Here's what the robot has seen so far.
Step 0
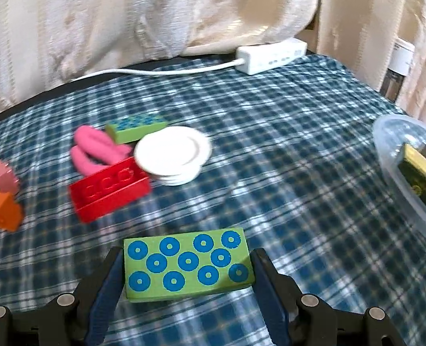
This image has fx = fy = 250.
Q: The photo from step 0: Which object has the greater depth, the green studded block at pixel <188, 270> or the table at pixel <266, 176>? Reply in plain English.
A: Checking the green studded block at pixel <188, 270> against the table at pixel <266, 176>, the farther from the camera turns out to be the table.
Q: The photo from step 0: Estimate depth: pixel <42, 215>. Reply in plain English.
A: Judging by eye, pixel <42, 215> is 18.2cm from the camera.
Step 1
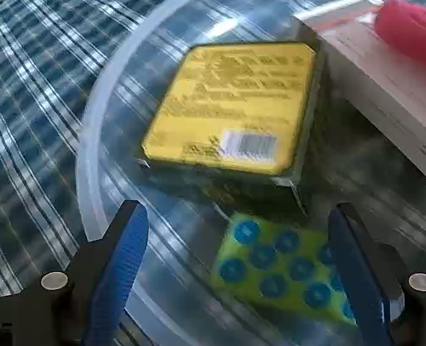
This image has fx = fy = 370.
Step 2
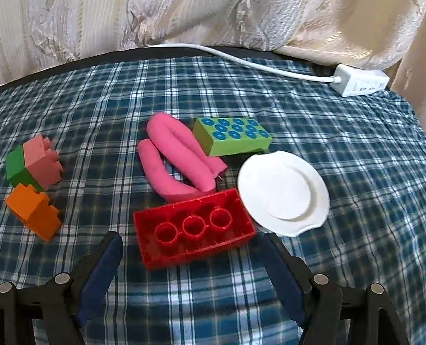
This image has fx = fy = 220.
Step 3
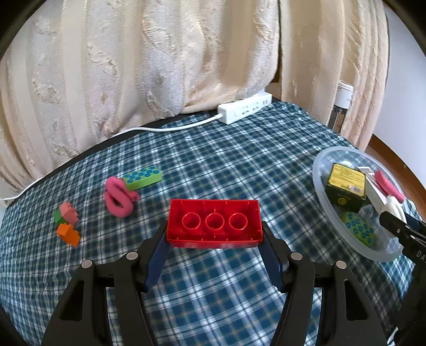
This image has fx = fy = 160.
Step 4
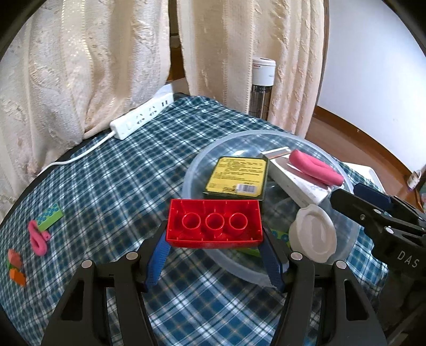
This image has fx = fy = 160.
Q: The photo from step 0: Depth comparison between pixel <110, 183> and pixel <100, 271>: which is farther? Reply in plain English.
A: Between pixel <110, 183> and pixel <100, 271>, the greater distance from the camera belongs to pixel <110, 183>.
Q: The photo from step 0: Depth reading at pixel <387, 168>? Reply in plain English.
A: The depth of pixel <387, 168> is 19.6cm.
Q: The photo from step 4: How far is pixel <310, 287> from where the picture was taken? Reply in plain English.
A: In camera coordinates, pixel <310, 287> has a depth of 4.8cm.
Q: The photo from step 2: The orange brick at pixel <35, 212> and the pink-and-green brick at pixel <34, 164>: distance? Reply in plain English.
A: The actual distance between the orange brick at pixel <35, 212> and the pink-and-green brick at pixel <34, 164> is close to 4.3cm.
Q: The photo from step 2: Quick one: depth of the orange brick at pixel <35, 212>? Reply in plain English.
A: The scene depth at the orange brick at pixel <35, 212> is 9.8cm.
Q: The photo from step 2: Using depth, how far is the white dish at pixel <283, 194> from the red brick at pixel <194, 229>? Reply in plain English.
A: The segment joining the white dish at pixel <283, 194> and the red brick at pixel <194, 229> has a length of 6.3cm.
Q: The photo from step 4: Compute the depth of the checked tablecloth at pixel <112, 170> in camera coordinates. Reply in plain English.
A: From where the picture was taken, the checked tablecloth at pixel <112, 170> is about 25.3cm away.
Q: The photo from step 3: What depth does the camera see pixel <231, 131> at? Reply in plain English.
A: From where the picture was taken, pixel <231, 131> is about 34.5cm away.
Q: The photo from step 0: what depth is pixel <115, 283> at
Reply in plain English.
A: Pixel <115, 283> lies at roughly 9.1cm from the camera.
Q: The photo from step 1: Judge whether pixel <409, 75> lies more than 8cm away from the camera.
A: yes
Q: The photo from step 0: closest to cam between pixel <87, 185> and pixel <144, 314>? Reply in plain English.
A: Measured from the camera, the closer of pixel <87, 185> and pixel <144, 314> is pixel <144, 314>.
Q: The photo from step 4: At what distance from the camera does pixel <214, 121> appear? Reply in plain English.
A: The z-distance from the camera to pixel <214, 121> is 33.6cm.
